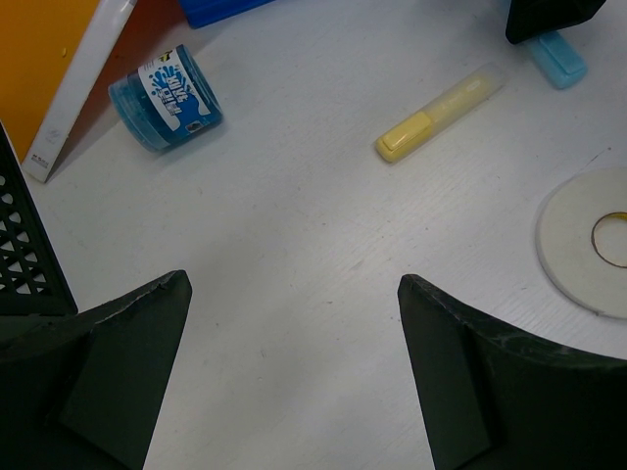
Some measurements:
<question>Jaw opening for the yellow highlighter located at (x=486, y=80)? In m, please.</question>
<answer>0.023 metres</answer>
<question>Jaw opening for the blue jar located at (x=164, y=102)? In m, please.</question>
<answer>0.073 metres</answer>
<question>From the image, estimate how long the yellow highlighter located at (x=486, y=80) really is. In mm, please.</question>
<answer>128 millimetres</answer>
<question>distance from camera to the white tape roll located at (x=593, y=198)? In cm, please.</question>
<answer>28.2 centimetres</answer>
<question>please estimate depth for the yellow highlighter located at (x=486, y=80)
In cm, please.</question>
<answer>31.3 centimetres</answer>
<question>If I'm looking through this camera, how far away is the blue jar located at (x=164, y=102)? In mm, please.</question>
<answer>302 millimetres</answer>
